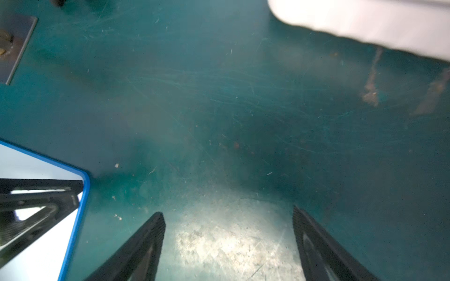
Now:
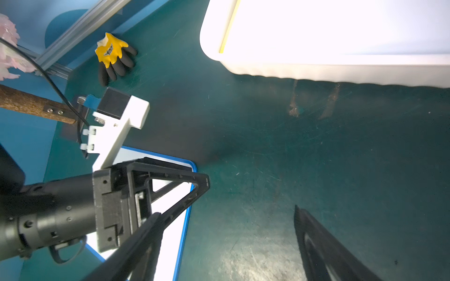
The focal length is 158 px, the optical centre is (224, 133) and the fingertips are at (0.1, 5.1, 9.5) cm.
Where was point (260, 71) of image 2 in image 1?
[337, 22]
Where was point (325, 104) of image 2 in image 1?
[424, 94]
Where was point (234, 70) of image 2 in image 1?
[286, 14]
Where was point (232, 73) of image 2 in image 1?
[277, 20]
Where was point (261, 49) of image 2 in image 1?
out of view
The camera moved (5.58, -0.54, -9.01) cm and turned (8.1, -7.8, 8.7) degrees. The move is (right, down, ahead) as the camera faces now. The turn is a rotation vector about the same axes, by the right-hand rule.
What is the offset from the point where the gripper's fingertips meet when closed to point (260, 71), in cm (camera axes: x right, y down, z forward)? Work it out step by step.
Same point in image 1: (337, 22)
Lens distortion: small
Corrected for the turn = (337, 22) rotated by (-8.1, 7.8, -8.7) degrees = (342, 27)
Shift in x = 342 − 260 = 82 px
Pixels from centre = 342 − 224 = 118 px
Depth = (focal length × move right − pixels from centre × move ahead) / shift = (158 × 5.58 − 118 × (-9.01)) / 82 = (881.64 − (-1063.18)) / 82 = 1944.82 / 82 = 23.7 cm
Right of the camera ≈ 5.3 cm
Down from the camera ≈ -8.7 cm
Offset = (right, down, depth) − fingertips = (5.3, -8.7, 23.7) − (0.1, 5.1, 9.5) = (5.2, -13.8, 14.2) cm
Would closing now pinch that exact spot? no
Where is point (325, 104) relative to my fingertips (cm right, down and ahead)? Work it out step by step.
Same point in image 1: (424, 94)
Lens distortion: small
Corrected for the turn = (424, 94) rotated by (-8.1, 7.8, -8.7) degrees = (472, 75)
Shift in x = 472 − 325 = 147 px
Pixels from centre = 472 − 224 = 248 px
Depth = (focal length × move right − pixels from centre × move ahead) / shift = (158 × 5.58 − 248 × (-9.01)) / 147 = (881.64 − (-2234.48)) / 147 = 3116.12 / 147 = 21.2 cm
Right of the camera ≈ 13.6 cm
Down from the camera ≈ -3.7 cm
Offset = (right, down, depth) − fingertips = (13.6, -3.7, 21.2) − (0.1, 5.1, 9.5) = (13.5, -8.8, 11.7) cm
Would closing now pinch that exact spot? no
